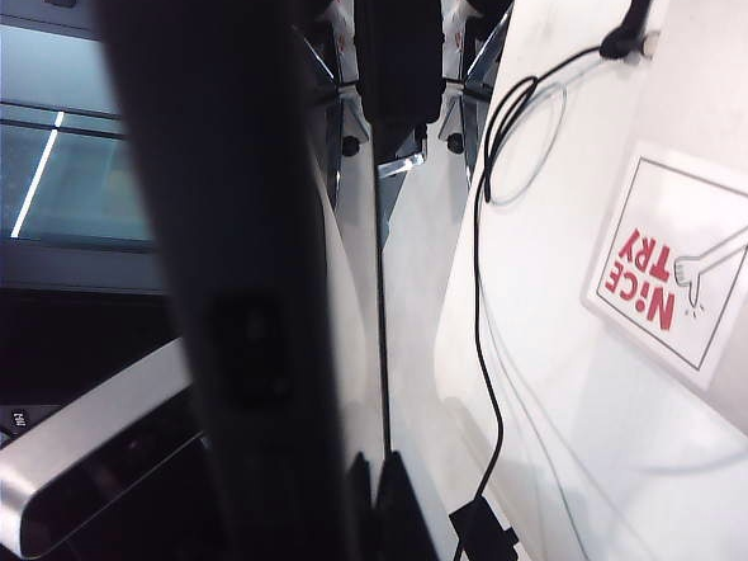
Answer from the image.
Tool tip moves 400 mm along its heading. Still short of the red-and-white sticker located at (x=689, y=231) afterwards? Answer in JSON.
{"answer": false}
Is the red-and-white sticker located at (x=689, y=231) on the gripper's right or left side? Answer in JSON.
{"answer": "right"}
